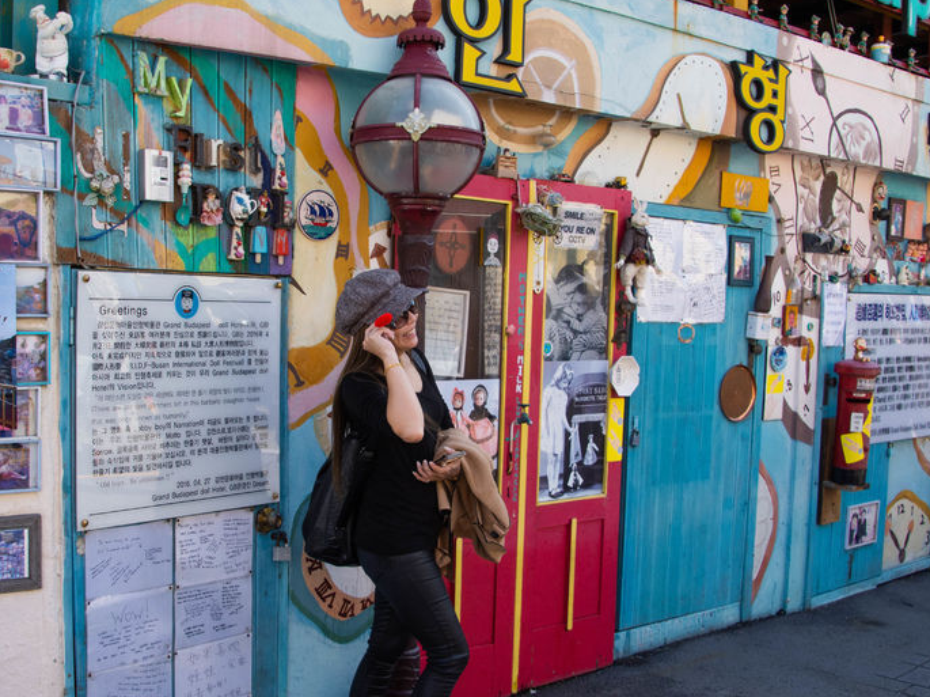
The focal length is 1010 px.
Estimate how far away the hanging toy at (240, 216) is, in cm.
410.9
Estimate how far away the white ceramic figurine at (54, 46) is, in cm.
368.6
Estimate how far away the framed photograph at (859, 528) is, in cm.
743.8
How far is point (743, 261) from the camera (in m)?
6.344
